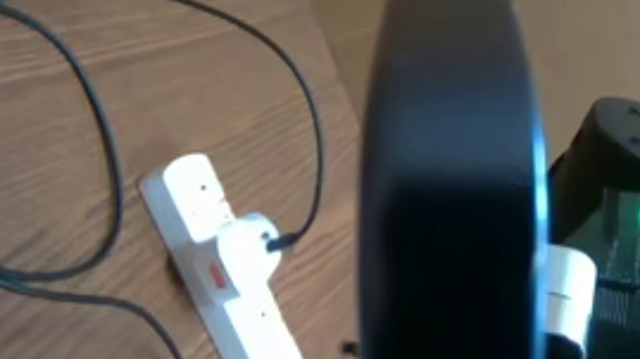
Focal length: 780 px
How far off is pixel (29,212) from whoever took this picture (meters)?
approx. 0.49 m
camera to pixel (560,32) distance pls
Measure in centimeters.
approx. 81 cm
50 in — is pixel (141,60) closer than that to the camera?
yes
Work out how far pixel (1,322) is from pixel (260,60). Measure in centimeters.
approx. 39 cm
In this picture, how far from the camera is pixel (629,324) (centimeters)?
approx. 16 cm
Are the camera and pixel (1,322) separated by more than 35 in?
no
